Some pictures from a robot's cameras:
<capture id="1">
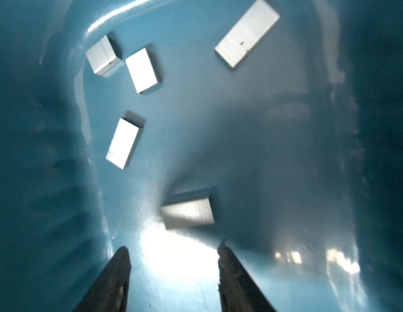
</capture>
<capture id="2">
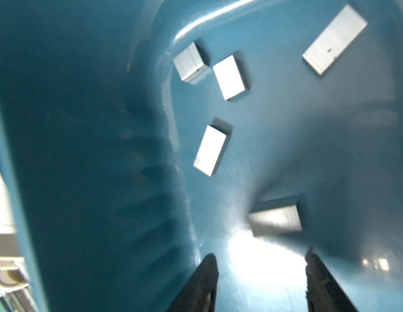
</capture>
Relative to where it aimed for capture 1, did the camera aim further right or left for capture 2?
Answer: left
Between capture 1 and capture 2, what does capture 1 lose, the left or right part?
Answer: left
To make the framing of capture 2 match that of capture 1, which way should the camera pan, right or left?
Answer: right
